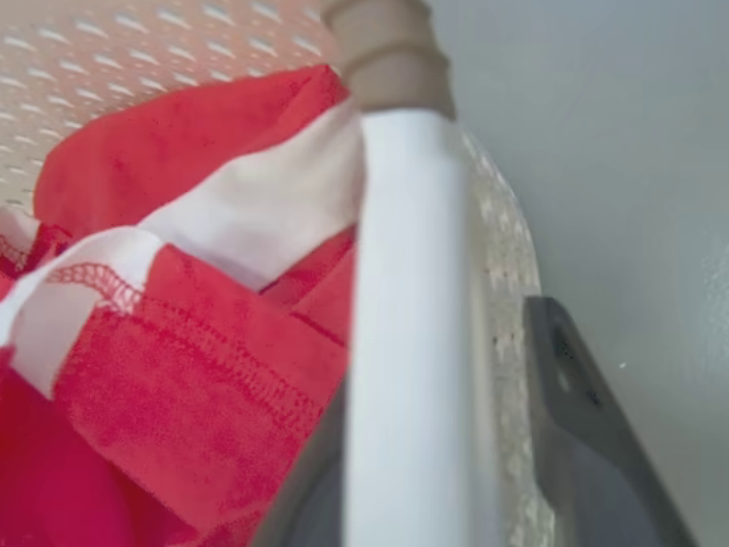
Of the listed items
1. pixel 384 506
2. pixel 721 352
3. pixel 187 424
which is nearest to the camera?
pixel 384 506

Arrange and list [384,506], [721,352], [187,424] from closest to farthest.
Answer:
[384,506] < [187,424] < [721,352]

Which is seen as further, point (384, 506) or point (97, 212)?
point (97, 212)

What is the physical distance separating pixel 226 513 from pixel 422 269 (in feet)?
0.290

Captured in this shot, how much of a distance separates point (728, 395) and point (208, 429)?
5.89 inches

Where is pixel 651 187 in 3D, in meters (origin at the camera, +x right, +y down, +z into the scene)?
(0.092, -0.027, 0.197)

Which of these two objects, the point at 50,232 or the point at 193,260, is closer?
the point at 193,260

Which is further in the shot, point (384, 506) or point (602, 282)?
point (602, 282)

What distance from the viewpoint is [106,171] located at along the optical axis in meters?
0.208

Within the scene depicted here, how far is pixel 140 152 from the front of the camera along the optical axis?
7.98 inches

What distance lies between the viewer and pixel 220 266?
0.524 feet

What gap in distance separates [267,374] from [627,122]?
0.463 feet

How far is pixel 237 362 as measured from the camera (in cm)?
14.0

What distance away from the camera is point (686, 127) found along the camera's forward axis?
19.3 cm

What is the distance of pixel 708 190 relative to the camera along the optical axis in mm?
189

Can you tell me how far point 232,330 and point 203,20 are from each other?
8.9 cm

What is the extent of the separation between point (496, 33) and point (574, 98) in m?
0.037

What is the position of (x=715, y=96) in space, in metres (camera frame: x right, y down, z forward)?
(0.110, -0.056, 0.190)

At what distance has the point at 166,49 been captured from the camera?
0.192 m

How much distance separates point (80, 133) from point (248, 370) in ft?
0.402

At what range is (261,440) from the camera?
135 millimetres

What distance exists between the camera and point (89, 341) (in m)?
0.150

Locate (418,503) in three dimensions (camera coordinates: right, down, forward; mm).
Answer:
(6, 23, 64)
